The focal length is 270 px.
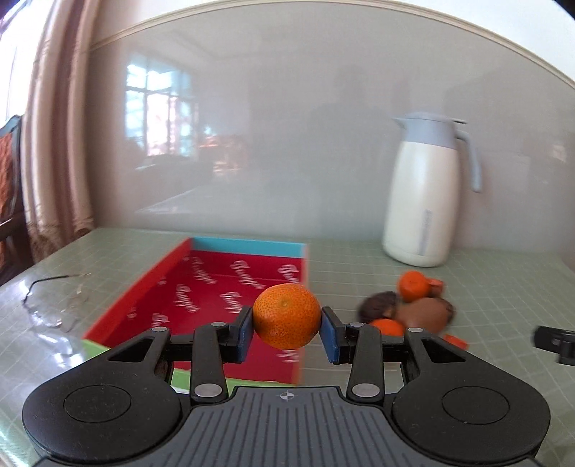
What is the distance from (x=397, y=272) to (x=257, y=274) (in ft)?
0.718

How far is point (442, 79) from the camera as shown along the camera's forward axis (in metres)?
0.400

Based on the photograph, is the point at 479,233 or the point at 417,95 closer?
the point at 417,95

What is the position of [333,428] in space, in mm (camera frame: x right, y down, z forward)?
(10, 38, 47)

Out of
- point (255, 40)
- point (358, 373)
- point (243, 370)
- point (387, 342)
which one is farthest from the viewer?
point (255, 40)

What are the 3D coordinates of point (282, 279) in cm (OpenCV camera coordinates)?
(-0.7, 4.2, 36.5)

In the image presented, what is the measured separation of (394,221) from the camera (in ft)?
1.405

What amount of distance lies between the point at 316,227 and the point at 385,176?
17.7 centimetres

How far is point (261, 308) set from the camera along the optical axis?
125mm

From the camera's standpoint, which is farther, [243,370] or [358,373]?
[243,370]

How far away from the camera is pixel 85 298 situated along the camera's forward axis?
0.283m

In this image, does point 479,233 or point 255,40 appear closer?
point 255,40

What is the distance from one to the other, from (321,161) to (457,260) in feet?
1.079

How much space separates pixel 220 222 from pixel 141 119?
0.320 metres

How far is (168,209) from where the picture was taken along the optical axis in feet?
1.898

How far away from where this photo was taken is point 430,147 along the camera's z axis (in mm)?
356

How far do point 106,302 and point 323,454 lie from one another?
0.343 m

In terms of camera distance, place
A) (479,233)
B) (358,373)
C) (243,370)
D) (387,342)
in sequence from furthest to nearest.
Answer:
(479,233) → (243,370) → (387,342) → (358,373)

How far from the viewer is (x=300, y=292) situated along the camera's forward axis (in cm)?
12.9

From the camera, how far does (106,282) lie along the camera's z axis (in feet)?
1.073

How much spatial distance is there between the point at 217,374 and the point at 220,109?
0.540 meters

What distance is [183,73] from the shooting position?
1.516ft

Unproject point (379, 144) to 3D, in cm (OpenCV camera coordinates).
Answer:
(17.9, -20.3, 47.5)
